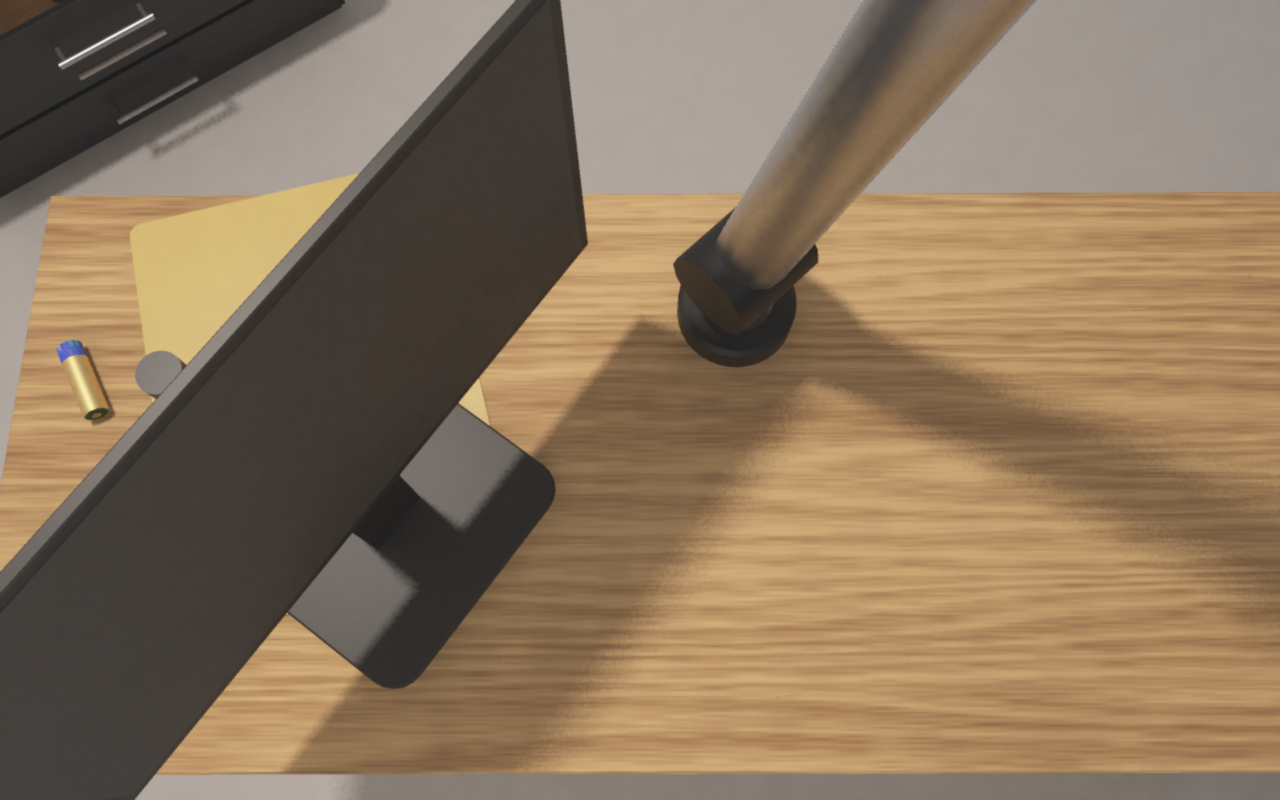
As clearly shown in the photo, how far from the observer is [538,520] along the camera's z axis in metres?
0.895

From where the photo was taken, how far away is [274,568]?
690 millimetres

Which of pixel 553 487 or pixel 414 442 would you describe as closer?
pixel 414 442

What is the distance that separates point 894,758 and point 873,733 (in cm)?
2.4

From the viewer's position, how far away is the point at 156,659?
24.39 inches

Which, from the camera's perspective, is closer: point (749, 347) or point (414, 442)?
point (414, 442)

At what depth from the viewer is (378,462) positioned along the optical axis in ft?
2.412

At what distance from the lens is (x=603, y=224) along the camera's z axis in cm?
98.3

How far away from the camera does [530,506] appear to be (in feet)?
2.937

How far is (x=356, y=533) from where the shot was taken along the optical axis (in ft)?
2.673

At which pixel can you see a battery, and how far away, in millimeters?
[82,380], 919 millimeters

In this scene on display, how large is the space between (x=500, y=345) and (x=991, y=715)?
48.5 centimetres

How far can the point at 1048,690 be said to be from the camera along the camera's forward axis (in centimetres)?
86.3

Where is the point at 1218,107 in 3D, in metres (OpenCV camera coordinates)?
(1.074, -0.543, 2.001)

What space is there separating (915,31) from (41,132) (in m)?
1.864

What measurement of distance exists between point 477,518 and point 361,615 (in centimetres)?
12.0

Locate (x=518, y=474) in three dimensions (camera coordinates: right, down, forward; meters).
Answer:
(-0.102, 0.062, 0.903)

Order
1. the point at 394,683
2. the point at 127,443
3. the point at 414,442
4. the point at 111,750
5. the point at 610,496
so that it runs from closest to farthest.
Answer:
the point at 127,443
the point at 111,750
the point at 414,442
the point at 394,683
the point at 610,496
